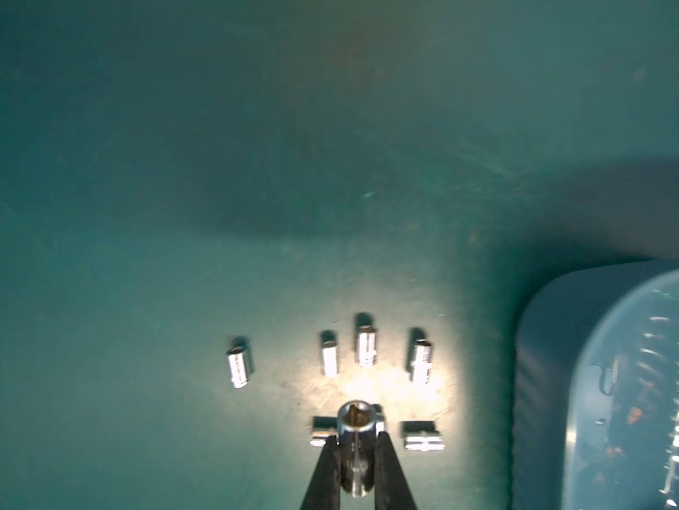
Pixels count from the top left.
From the camera, how far is the shiny socket at 354,420? A rough figure will do. Spell it out.
Answer: Eight centimetres.
What is the depth value of the spot at 483,164? A rough figure will do. Spell it out.
Answer: Seventeen centimetres.
Check whether the distance from the camera to the spot at 438,115 is below 7 centimetres. Return a boolean.
Answer: False
Along the viewing direction, how far away is the spot at 279,225? A rough figure will do. Spell it out.
Answer: Seventeen centimetres.
Report the depth value at the spot at 484,200. A rough figure will do. Spell it out.
Answer: Seventeen centimetres.
please estimate depth for the spot at 261,179
A rough figure will do. Spell it out.
Answer: Seventeen centimetres.
Compare the depth of the spot at 541,425 and the spot at 296,483. Which is farther?
Answer: The spot at 296,483.
